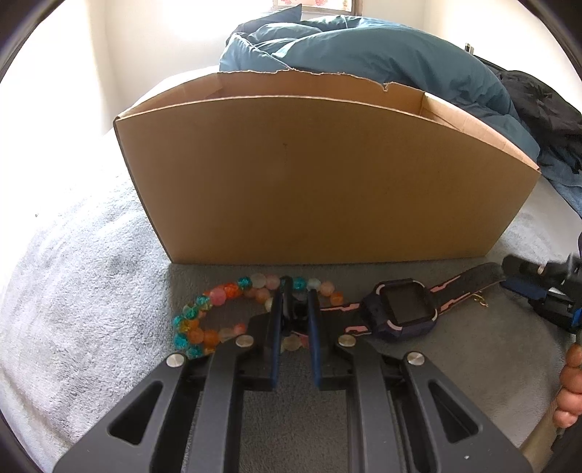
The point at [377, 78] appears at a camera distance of 38.3 cm.
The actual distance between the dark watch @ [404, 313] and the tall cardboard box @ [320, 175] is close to 9.2 cm.
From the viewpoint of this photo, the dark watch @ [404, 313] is 11.7 cm away.
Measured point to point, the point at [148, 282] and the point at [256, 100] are 13.7 cm apart.
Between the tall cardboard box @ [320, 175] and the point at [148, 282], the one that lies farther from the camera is the point at [148, 282].
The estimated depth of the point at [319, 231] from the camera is 13.1 cm.
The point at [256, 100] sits 7.3 cm from the camera.
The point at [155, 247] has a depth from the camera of 15.8 cm.
